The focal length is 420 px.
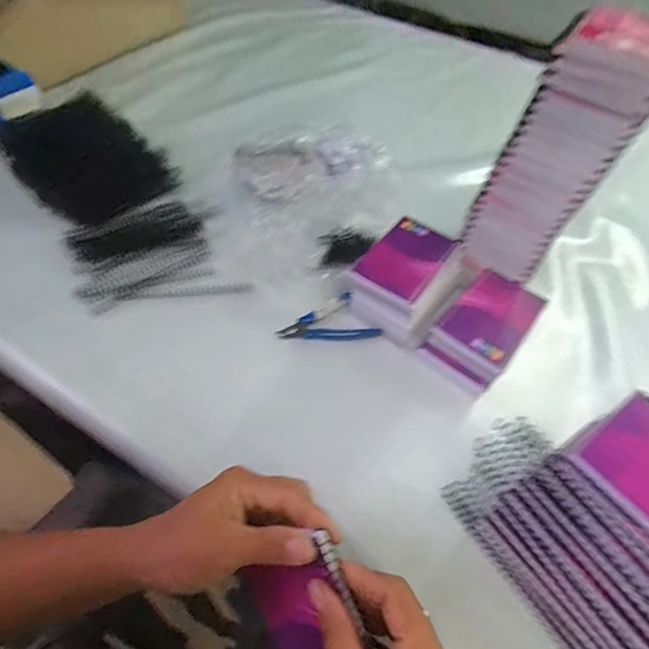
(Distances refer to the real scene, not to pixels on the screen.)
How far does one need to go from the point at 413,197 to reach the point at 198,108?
0.497m

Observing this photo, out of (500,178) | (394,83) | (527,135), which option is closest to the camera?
(527,135)

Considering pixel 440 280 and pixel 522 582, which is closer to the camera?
pixel 522 582

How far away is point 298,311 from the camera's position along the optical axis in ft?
1.628

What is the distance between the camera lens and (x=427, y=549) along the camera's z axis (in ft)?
1.175

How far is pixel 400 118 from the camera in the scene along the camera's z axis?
1.064 m

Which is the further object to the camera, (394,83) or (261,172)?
(394,83)

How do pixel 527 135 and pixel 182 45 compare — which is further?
pixel 182 45

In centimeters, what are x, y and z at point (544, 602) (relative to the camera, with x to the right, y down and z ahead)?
(16.6, 21.0, 31.5)

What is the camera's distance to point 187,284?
1.685ft

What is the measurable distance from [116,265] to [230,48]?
739 millimetres

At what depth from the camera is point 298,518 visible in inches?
10.04

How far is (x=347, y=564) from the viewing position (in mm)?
245

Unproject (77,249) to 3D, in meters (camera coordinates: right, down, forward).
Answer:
(-0.311, -0.094, 0.524)

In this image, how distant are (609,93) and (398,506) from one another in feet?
1.328

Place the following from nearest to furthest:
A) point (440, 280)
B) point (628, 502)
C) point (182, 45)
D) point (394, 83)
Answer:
1. point (628, 502)
2. point (440, 280)
3. point (182, 45)
4. point (394, 83)

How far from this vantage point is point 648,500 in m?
0.237

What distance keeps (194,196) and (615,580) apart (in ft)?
2.057

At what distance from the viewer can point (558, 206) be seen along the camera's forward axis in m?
0.429

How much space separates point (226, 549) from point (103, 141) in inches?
30.57

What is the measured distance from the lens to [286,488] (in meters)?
0.270

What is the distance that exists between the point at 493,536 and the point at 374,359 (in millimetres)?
205

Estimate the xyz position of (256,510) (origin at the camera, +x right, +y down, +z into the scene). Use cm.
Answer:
(-4.2, 11.6, 26.1)
